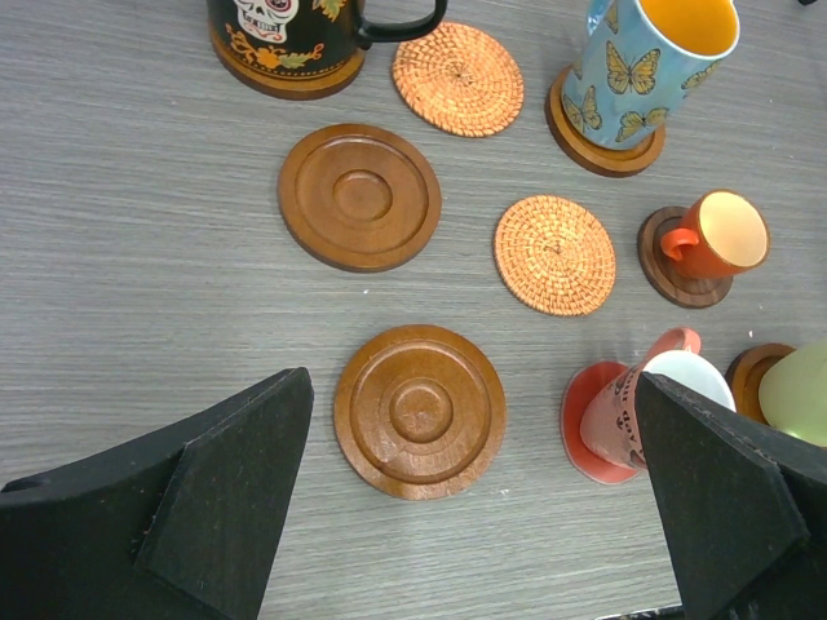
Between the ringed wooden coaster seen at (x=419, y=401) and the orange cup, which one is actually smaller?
orange cup
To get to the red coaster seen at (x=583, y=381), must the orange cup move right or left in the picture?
left
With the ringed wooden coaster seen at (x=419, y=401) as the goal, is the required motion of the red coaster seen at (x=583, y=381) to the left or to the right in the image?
left
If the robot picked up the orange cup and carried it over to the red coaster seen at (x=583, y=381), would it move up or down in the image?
down
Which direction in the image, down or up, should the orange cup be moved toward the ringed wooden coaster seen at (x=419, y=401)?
down
